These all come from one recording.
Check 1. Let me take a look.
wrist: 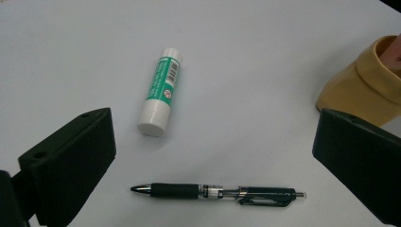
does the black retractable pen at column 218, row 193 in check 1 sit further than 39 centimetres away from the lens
No
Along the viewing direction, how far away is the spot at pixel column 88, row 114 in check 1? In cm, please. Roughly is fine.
8 centimetres
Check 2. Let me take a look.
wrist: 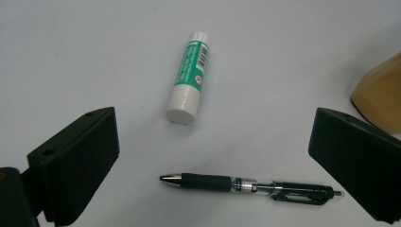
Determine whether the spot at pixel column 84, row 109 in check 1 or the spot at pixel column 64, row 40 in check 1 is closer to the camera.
The spot at pixel column 84, row 109 in check 1
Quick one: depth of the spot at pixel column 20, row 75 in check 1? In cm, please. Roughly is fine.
21 centimetres
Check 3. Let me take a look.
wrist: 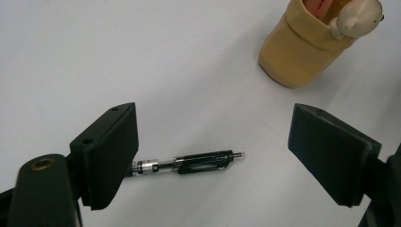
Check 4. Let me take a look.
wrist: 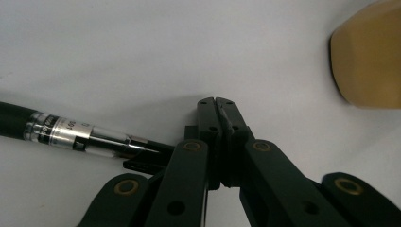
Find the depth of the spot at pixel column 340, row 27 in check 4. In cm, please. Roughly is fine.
13 centimetres
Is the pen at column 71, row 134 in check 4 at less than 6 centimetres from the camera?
No
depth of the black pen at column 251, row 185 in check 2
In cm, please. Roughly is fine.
16 centimetres
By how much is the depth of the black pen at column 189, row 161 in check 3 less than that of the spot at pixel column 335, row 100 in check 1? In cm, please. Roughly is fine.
4 centimetres
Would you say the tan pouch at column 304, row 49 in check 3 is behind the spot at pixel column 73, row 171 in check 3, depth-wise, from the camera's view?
Yes
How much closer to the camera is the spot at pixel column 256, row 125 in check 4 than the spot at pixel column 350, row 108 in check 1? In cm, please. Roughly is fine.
9 centimetres
